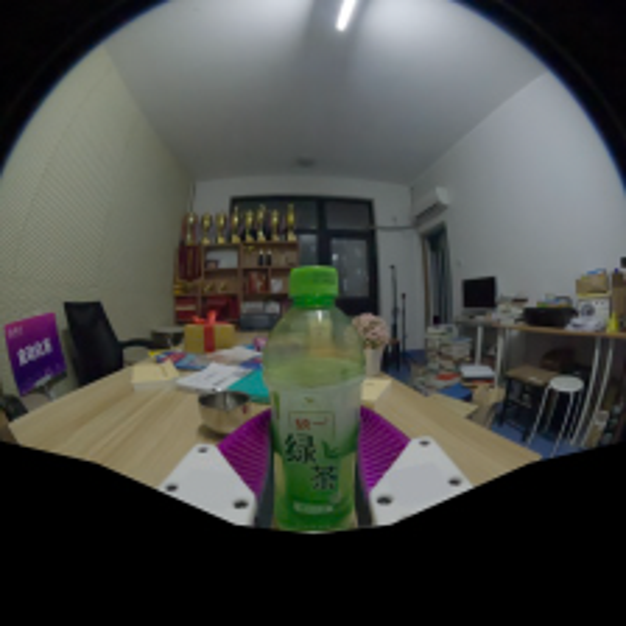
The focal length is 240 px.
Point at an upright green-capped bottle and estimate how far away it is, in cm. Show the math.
Pixel: (314, 392)
Edge pixels: (272, 398), (359, 398)
Size in the image = 359 − 272 = 87 px
True size ≈ 4.3 cm
Depth = focal length × true size ÷ size in the image = 240 × 4.3 ÷ 87 = 11.9 cm
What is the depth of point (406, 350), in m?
3.926
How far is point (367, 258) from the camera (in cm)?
381.4
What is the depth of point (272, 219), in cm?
334.3
